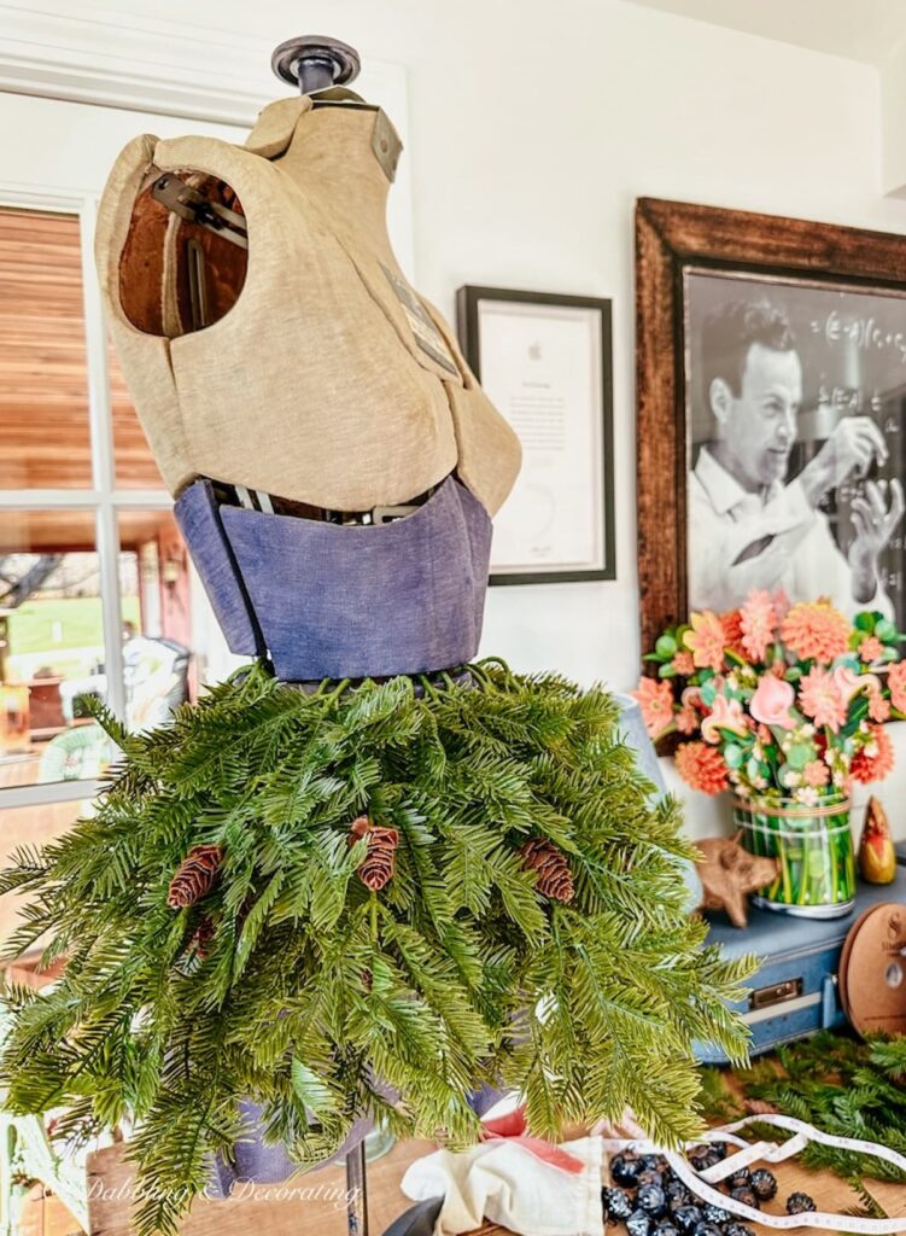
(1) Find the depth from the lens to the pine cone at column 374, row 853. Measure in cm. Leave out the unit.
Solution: 67.1
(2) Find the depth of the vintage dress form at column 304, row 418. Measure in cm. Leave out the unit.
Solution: 77.0
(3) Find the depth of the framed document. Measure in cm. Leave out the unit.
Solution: 154.4
